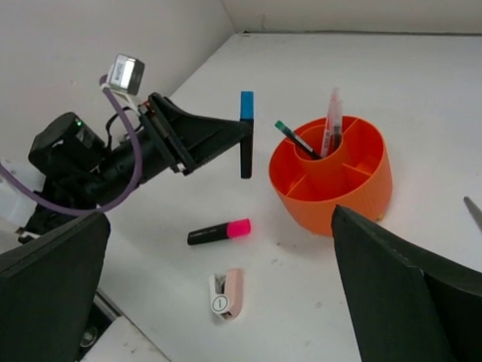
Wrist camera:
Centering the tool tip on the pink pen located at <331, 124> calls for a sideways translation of 12.4 centimeters right.
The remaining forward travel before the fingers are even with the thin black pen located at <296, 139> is 25.8 centimeters.
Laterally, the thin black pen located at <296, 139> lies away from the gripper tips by 8.5 centimeters right.
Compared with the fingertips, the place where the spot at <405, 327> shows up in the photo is lower.
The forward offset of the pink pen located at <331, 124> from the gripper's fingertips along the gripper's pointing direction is 25.9 centimeters.
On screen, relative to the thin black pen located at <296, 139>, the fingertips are lower.
